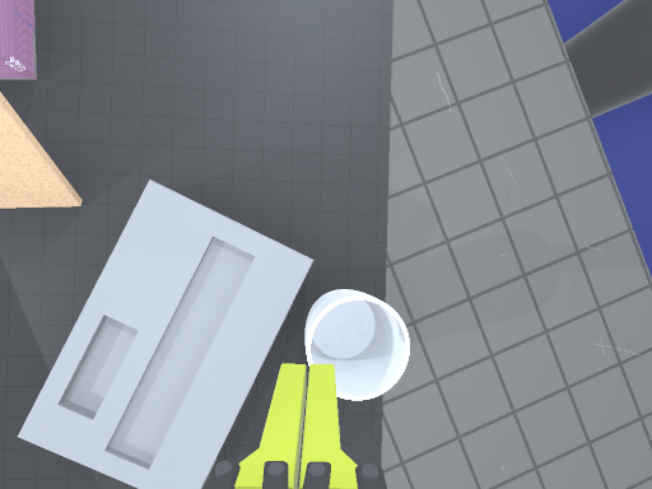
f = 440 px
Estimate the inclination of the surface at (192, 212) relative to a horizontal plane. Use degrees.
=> 1
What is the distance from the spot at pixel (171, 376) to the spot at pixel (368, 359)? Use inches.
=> 4.1
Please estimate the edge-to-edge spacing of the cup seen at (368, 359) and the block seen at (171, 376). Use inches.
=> 0.5
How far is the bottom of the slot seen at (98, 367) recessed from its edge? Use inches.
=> 0.3
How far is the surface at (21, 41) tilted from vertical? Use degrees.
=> 0
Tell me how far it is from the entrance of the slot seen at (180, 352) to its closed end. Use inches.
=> 0.2
